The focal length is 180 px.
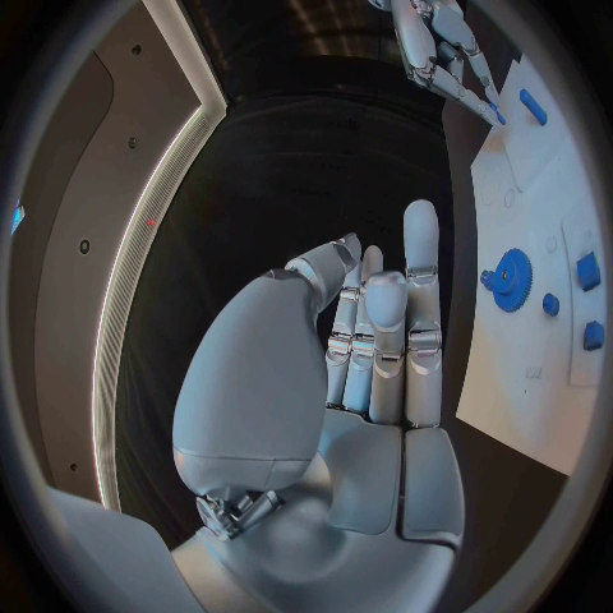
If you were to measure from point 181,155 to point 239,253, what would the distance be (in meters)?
0.99

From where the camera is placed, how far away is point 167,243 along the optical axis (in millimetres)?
794

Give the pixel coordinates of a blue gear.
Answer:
(511, 280)

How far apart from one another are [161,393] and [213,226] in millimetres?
715

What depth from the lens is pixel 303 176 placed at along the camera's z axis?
62.1cm

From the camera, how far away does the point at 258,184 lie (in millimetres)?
673

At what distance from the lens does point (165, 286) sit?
2.404 ft

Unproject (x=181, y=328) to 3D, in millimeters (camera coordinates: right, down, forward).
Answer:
(-574, 80, 658)

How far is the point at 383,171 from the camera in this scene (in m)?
0.55

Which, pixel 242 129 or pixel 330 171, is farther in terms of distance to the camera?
pixel 242 129

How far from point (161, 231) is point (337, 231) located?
111.8 cm

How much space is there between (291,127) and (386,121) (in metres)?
0.47

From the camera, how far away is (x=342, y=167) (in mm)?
586

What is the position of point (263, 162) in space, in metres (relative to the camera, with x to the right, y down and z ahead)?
(-0.213, -0.546, 0.695)

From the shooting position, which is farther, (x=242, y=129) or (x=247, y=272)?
(x=242, y=129)

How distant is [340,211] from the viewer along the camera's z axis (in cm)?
55.5

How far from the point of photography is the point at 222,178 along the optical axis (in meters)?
0.76
